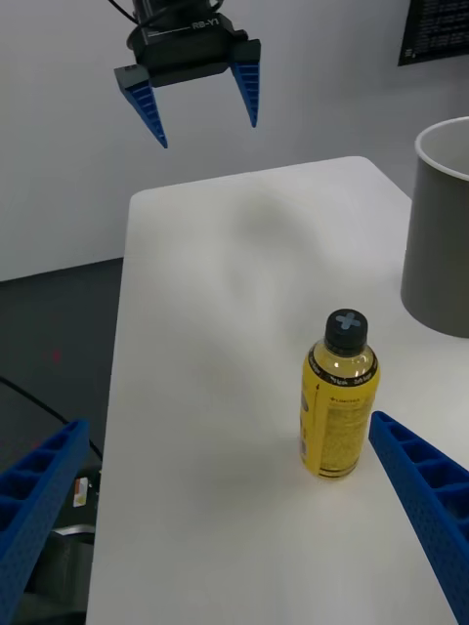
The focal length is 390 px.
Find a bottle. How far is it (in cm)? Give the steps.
Position in the image: (339, 385)
Edge pixels: (302, 384), (372, 402)
Span in the image = √((372 - 302)² + (402 - 384)²) = 72 px
Real span ≈ 5.7 cm
Depth = focal length × real span / span in the image = 390 × 5.7 / 72 = 30.9 cm
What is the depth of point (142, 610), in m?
0.328
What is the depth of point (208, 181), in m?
0.955
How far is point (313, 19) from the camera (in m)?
1.454
